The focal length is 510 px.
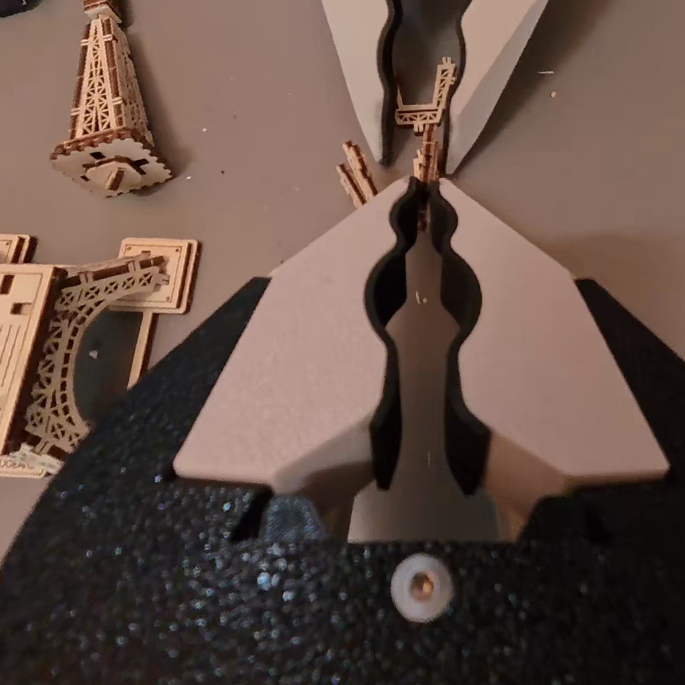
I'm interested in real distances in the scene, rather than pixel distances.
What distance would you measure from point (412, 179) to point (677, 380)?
3.30 inches

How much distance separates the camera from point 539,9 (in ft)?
0.401

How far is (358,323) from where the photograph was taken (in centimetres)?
8.8

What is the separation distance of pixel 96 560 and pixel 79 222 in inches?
6.17

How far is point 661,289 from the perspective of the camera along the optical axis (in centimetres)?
14.9

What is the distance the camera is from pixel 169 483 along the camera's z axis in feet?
0.237

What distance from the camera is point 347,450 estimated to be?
0.073 metres

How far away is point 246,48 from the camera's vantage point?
0.189m

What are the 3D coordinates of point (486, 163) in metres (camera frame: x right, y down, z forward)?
(0.052, -0.064, 0.165)

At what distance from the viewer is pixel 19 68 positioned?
20.6 cm

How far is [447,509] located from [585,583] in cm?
10.7

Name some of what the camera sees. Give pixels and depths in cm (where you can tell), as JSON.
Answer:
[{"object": "small wooden lattice assembly", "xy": [427, 165]}, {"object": "tower spire", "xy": [105, 78], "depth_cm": 17.6}]

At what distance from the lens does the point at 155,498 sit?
0.233 feet

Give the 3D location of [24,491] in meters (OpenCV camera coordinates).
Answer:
(-0.091, 0.040, 0.184)
